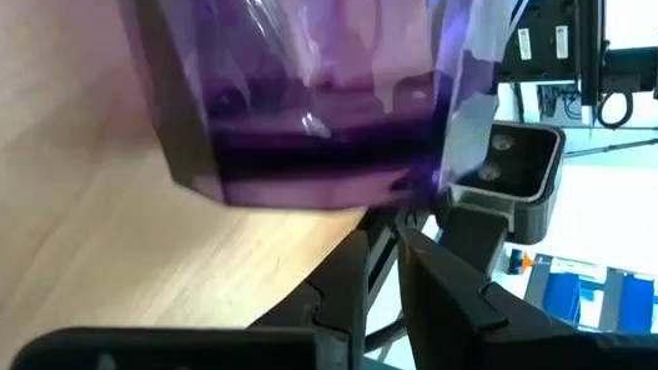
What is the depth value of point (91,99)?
60 mm.
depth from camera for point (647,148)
2040 mm.
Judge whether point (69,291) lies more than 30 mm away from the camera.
Yep.
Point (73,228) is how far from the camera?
62 mm.
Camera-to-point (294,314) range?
62 mm.
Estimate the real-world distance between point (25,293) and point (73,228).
11 mm.
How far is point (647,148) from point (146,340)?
2615 mm.
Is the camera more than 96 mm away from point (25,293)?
Nope.
